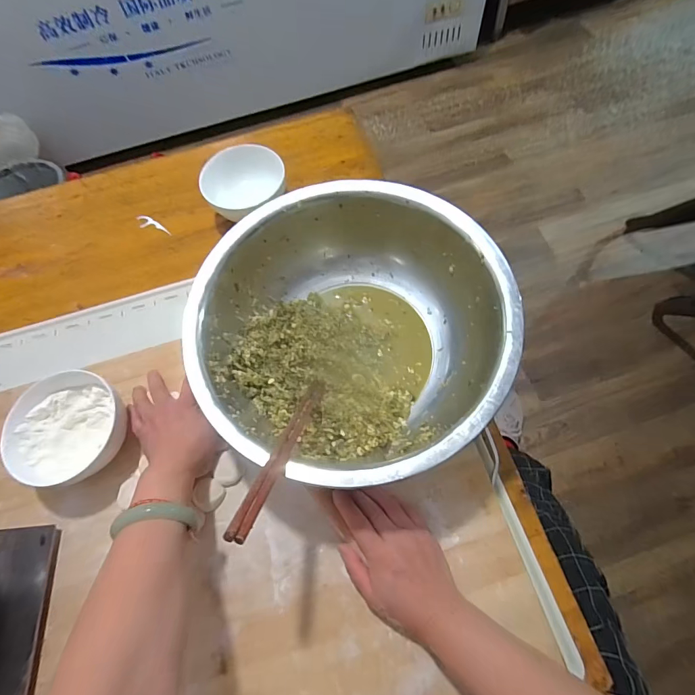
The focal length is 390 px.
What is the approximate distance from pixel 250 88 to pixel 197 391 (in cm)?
133.4

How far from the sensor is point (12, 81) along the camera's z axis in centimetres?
112.4

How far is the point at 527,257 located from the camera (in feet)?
4.03

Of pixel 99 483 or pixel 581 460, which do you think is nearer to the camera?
pixel 99 483

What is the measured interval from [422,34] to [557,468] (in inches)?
60.12

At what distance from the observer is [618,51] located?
1.59 m

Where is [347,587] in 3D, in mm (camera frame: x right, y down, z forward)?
(0, 253, 415)

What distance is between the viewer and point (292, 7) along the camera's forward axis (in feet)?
4.01

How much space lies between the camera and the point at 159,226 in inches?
25.37

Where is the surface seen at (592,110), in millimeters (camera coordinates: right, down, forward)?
(906, -876, 1456)

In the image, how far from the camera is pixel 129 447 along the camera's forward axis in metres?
0.49

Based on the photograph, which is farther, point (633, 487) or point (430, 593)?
point (633, 487)

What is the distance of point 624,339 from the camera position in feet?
3.61

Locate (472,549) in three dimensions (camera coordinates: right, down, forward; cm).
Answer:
(13.4, 21.6, 42.2)

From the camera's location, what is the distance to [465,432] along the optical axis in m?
0.36

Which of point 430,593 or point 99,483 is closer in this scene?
point 430,593

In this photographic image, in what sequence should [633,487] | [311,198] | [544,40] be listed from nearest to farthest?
[311,198], [633,487], [544,40]

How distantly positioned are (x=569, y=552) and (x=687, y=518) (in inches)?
26.50

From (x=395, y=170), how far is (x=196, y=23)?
0.71 metres

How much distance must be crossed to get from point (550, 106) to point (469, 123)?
1.027ft

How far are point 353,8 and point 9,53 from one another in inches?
40.56

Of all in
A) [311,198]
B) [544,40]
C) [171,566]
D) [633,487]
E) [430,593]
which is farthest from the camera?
[544,40]

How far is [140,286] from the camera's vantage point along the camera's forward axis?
0.62 meters
